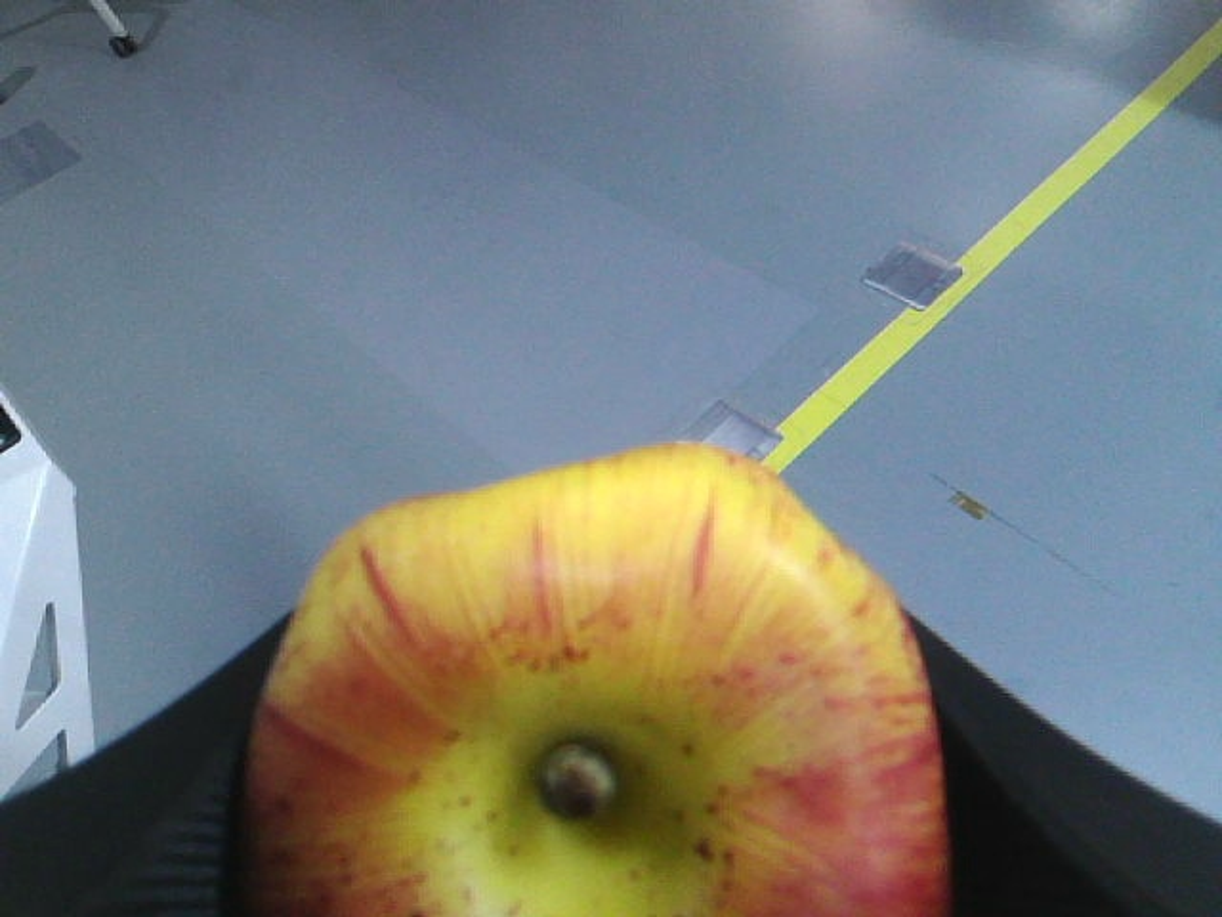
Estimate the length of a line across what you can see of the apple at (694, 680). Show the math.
True size ≈ 6.2 cm
Edge pixels: (266, 680), (927, 680)
Apparent size = 927 - 266 = 661 px
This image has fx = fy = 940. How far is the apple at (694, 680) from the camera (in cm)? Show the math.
Distance from the camera = focal length * true size / apparent size = 940 * 6.2 / 661 = 8.8 cm
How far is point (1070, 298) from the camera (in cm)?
146.1
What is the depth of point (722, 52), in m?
2.051
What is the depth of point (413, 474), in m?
1.406
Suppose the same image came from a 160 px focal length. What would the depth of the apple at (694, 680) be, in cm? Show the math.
Distance from the camera = focal length * true size / apparent size = 160 * 6.2 / 661 = 1.5 cm
